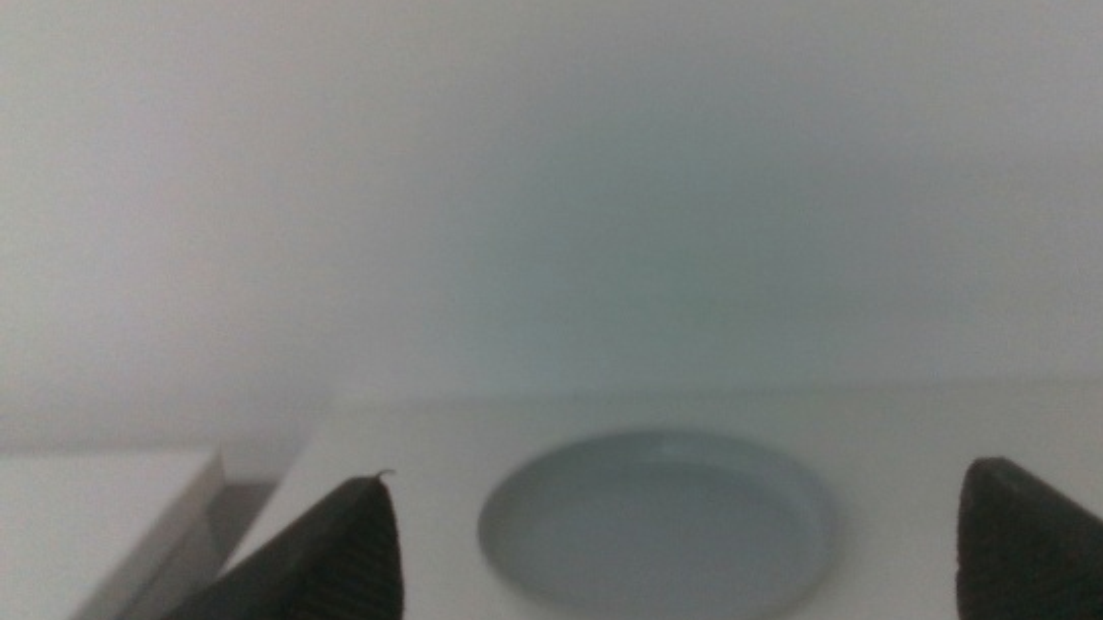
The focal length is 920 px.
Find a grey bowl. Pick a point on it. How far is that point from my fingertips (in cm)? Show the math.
Where the fingertips would meet: at (689, 524), depth ≈ 11.9 cm
Grey bowl: at (661, 537), depth ≈ 48.1 cm
Forward = object depth - fingertip depth = 48.1 - 11.9 = 36.2 cm
Right of the fingertips ≈ -0.3 cm
Down from the fingertips ≈ 9.4 cm
Distance = √(forward² + right² + down²) = √(36.2² + (-0.3)² + 9.4²) = 37.4 cm
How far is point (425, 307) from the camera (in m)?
0.628
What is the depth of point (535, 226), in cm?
61.1
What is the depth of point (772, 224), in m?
0.617
